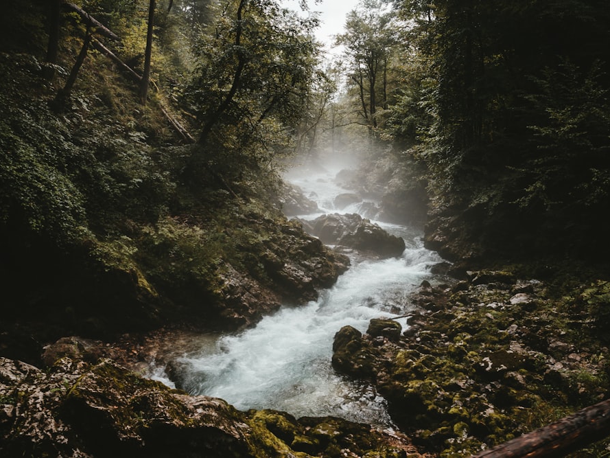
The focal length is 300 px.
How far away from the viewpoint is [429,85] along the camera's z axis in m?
14.3

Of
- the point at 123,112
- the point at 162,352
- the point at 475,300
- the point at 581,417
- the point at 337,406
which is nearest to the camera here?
the point at 581,417

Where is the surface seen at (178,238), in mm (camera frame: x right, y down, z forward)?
(-3960, 297, 9452)

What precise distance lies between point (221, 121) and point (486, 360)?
12.1 metres

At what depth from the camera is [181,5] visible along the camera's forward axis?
85.6 ft

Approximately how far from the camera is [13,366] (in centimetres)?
328

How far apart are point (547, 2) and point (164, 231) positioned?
46.4 ft

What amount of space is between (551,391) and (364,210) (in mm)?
21625

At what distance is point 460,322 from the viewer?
26.4 ft

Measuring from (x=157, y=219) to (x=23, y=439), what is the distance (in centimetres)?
788

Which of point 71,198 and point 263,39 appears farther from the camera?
point 263,39

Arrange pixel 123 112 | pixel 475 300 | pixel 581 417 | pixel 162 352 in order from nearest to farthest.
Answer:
pixel 581 417 → pixel 162 352 → pixel 475 300 → pixel 123 112

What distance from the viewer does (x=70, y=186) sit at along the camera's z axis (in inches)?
288

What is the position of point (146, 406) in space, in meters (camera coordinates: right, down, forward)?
(-1.69, 1.89, 3.22)

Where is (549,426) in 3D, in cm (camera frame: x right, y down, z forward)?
(202, 163, 245)

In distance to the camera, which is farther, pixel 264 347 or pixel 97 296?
pixel 264 347

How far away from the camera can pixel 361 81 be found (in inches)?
1026

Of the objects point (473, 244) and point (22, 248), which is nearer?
point (22, 248)

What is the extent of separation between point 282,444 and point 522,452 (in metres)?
3.06

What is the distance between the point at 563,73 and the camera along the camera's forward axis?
9296 millimetres

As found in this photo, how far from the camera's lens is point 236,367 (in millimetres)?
7549

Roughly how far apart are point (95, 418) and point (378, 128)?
2503cm

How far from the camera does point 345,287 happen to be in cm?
1289
